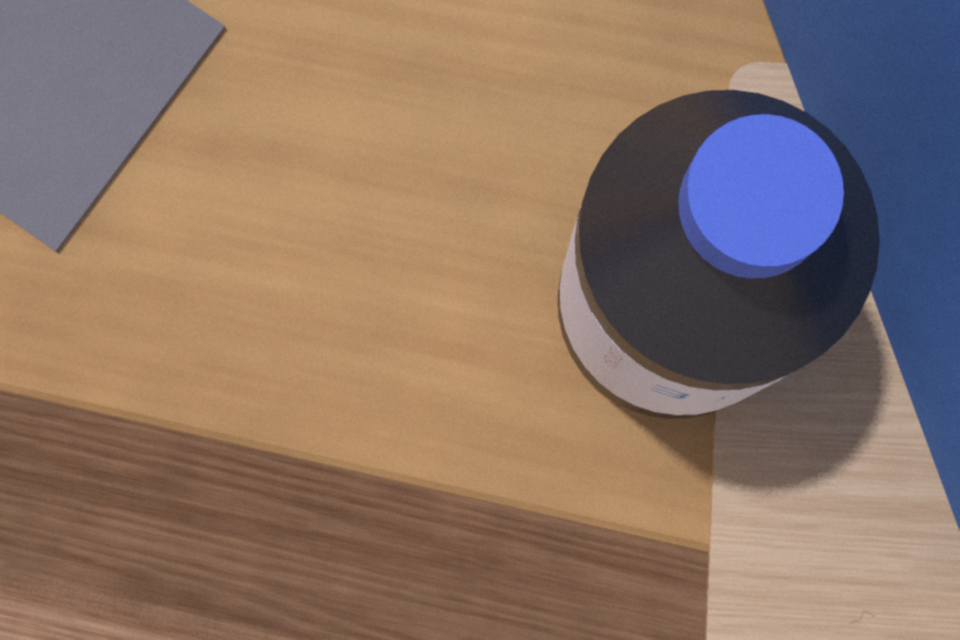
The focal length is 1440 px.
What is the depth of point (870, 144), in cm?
37.4
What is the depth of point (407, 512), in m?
1.285
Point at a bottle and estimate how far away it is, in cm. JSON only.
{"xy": [715, 253], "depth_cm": 27.9}
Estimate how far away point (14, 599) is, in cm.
127.5
